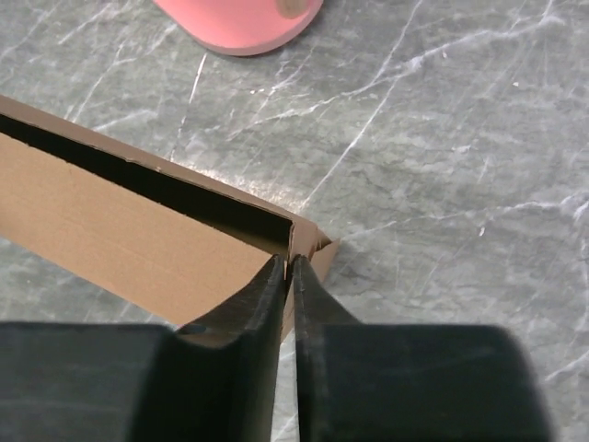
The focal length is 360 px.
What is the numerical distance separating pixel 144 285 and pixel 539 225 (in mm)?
351

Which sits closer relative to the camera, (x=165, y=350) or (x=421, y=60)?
(x=165, y=350)

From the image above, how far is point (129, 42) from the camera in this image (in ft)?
1.42

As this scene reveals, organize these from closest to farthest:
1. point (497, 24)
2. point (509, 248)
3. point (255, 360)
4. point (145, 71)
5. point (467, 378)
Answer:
point (467, 378), point (255, 360), point (509, 248), point (497, 24), point (145, 71)

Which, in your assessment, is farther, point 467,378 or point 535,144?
point 535,144

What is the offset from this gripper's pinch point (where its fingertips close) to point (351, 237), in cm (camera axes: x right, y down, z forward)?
(5.6, 0.0, 22.0)

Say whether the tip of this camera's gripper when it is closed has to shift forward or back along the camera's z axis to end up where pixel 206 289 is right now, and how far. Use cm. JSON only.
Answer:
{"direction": "forward", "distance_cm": 4.4}

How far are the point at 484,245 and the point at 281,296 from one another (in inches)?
11.79

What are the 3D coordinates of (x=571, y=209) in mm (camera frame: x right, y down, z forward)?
(258, -9, 343)

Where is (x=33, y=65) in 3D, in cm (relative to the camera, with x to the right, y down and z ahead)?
(-33.6, -19.2, 44.8)

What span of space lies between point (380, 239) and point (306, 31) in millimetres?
244

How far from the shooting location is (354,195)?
0.37 meters

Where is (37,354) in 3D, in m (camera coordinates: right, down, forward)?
(-0.024, 0.012, 0.032)

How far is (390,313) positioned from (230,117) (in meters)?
0.27

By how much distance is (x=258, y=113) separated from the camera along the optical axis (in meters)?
0.40

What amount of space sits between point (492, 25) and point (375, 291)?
0.30 meters

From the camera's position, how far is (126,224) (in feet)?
0.65

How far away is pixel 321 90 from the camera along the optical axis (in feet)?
1.28

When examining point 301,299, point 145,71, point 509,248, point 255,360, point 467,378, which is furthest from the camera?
point 145,71

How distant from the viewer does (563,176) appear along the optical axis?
0.35 m

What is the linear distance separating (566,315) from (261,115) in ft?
1.18

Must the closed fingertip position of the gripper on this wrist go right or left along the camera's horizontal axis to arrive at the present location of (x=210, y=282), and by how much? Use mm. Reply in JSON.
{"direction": "left", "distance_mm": 43}

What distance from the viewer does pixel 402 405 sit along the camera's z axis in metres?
0.03

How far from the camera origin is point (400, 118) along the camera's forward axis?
0.38m

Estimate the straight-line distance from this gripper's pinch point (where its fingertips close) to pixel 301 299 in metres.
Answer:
0.05

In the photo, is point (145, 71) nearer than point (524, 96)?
No

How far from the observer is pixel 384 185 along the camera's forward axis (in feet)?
1.22
